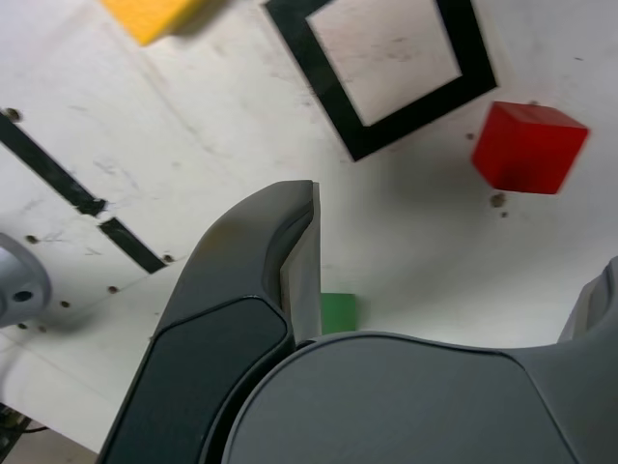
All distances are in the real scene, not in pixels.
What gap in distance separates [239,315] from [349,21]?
188 mm

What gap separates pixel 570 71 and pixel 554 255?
139mm

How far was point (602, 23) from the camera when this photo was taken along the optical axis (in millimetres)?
202

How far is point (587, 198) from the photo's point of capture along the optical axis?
261 mm

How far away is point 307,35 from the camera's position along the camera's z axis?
0.208 meters

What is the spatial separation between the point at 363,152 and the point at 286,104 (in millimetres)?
58

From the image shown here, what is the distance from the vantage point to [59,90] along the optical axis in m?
0.227

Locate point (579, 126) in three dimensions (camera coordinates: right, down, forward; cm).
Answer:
(14.6, -5.7, 19.9)

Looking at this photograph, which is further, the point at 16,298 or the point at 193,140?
the point at 16,298

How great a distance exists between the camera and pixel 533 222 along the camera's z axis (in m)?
0.274

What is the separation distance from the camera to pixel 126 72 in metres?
0.220

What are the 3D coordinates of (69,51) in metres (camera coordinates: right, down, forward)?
(-0.136, -0.104, 0.214)

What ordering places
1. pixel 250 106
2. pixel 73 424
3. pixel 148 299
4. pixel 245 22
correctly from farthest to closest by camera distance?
pixel 73 424 → pixel 148 299 → pixel 250 106 → pixel 245 22

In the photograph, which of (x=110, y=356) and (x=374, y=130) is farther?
(x=110, y=356)

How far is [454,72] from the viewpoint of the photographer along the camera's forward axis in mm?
218

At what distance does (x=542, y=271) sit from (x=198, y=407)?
1.033 ft

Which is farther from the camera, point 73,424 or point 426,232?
point 73,424

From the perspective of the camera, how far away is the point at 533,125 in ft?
0.644

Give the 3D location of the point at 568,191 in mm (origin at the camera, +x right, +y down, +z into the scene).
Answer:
(182, -28, 259)

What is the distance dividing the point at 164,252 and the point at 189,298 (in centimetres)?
23.5

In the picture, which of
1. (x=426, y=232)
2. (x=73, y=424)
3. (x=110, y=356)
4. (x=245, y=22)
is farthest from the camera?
(x=73, y=424)

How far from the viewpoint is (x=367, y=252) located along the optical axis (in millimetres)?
292

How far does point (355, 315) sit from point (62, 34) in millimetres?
269
